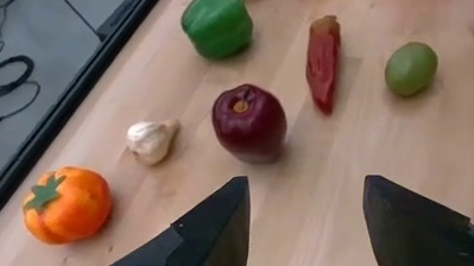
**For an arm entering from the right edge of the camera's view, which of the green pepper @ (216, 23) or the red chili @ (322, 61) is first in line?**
the red chili

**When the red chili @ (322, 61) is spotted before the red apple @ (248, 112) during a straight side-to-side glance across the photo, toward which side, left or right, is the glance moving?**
left

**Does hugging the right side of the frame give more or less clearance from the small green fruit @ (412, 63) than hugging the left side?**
less

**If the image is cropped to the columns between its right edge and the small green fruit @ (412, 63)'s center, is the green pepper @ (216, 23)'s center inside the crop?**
no

